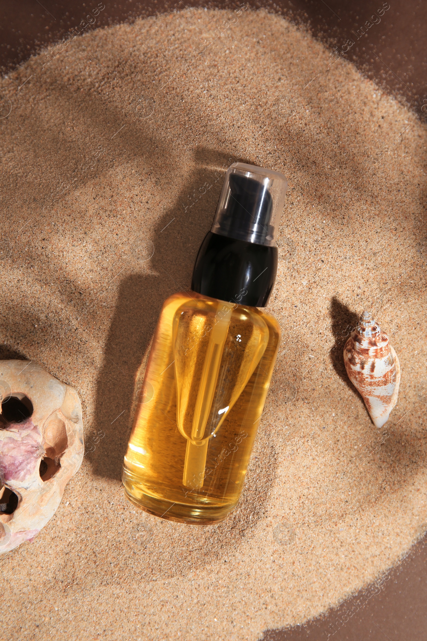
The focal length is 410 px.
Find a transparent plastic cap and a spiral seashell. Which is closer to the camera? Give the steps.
Transparent plastic cap: pixel (250, 204), depth ≈ 13.1 cm
Spiral seashell: pixel (373, 368), depth ≈ 16.4 cm
Comparison: 13.1 < 16.4
Closer to the camera: transparent plastic cap
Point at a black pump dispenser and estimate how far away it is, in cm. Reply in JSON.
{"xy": [242, 238], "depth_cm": 13.2}
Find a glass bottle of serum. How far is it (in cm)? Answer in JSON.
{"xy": [211, 363], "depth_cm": 13.9}
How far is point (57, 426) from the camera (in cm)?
14.9
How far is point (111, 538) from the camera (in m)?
0.166
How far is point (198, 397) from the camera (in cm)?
14.1
